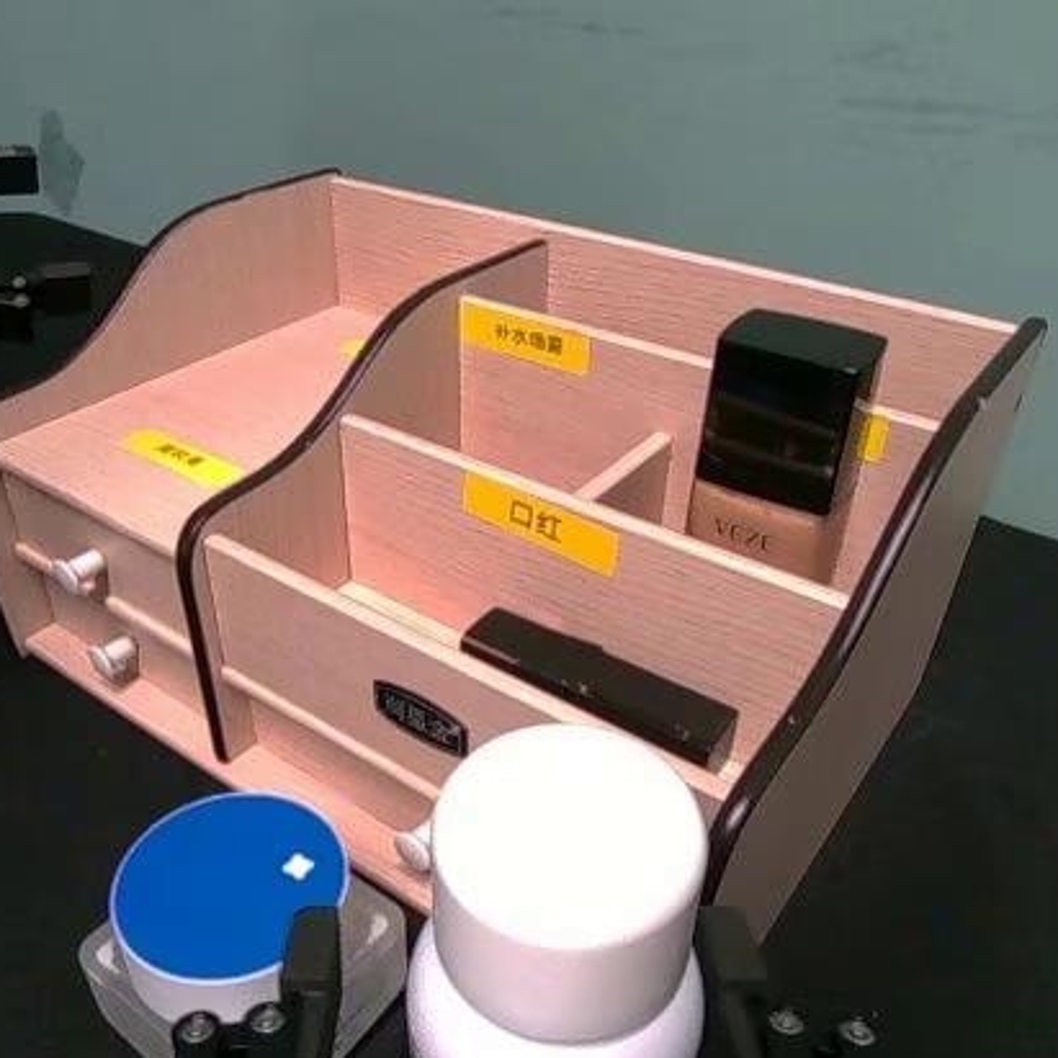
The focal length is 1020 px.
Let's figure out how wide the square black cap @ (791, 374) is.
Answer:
Around 3.5 centimetres across.
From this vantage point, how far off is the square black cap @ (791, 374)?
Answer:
24.3 centimetres or so.
